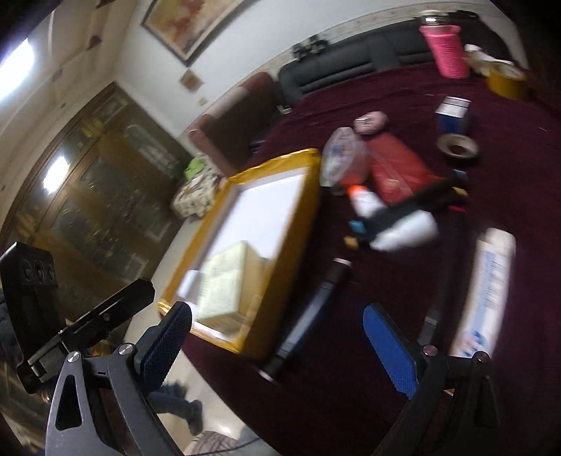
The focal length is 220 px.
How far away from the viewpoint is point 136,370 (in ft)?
0.188

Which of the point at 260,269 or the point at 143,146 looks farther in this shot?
the point at 143,146

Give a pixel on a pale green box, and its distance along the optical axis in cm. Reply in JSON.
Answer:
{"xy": [224, 284], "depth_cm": 23.7}

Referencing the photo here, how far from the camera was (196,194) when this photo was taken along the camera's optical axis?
205.9 cm

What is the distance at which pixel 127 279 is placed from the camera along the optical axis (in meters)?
2.456

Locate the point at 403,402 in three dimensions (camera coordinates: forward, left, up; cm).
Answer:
(10.9, -9.8, -12.5)

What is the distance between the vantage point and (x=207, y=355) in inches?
10.04

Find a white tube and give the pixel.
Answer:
[487, 288]

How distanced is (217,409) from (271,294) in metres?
1.208

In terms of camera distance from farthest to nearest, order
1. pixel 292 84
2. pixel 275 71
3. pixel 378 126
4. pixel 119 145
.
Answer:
pixel 119 145 → pixel 275 71 → pixel 292 84 → pixel 378 126

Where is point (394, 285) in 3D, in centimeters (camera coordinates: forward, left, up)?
(17.4, -10.8, -4.1)

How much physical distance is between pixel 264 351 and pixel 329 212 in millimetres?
189

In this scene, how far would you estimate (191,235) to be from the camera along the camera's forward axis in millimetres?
2565

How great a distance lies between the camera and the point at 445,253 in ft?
0.510

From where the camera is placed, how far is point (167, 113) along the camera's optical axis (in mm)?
2424

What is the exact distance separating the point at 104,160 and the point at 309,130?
303.8 centimetres

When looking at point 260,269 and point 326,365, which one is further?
point 260,269

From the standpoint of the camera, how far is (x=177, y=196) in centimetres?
255.4

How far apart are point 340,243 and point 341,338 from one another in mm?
108
